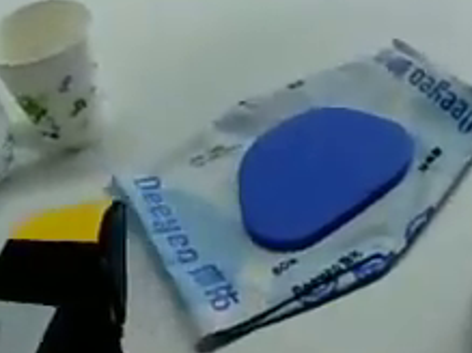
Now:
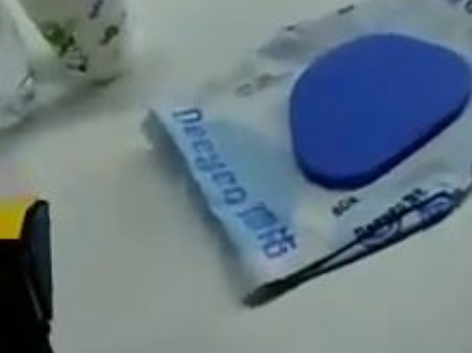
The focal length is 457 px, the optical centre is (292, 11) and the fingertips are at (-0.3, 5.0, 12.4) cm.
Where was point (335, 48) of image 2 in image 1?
[285, 120]
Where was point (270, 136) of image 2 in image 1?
[220, 203]
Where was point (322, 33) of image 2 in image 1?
[273, 107]
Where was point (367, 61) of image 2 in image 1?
[314, 132]
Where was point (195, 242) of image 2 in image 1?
[152, 296]
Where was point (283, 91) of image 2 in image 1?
[233, 162]
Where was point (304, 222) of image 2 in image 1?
[248, 281]
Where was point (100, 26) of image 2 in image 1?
[69, 100]
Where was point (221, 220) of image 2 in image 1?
[174, 277]
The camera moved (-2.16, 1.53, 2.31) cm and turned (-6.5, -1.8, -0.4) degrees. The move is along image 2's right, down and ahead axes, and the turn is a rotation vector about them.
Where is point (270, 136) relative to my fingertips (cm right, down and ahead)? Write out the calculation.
Match in image 1: (220, 203)
Lens distortion: too large to triangulate
Depth by eye ≈ 22.2 cm
Right of the camera ≈ -1.1 cm
Down from the camera ≈ 6.3 cm
Offset = (right, down, depth) - fingertips = (-1.1, 6.3, 22.2) - (-0.3, 5.0, 12.4) = (-0.8, 1.3, 9.8) cm
Between the fingers? no
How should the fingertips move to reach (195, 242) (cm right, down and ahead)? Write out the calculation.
Match in image 1: (152, 296)
Lens distortion: too large to triangulate
Depth by eye ≈ 18.6 cm
Right of the camera ≈ -4.5 cm
Down from the camera ≈ 10.6 cm
Offset = (right, down, depth) - fingertips = (-4.5, 10.6, 18.6) - (-0.3, 5.0, 12.4) = (-4.2, 5.6, 6.2) cm
Between the fingers? no
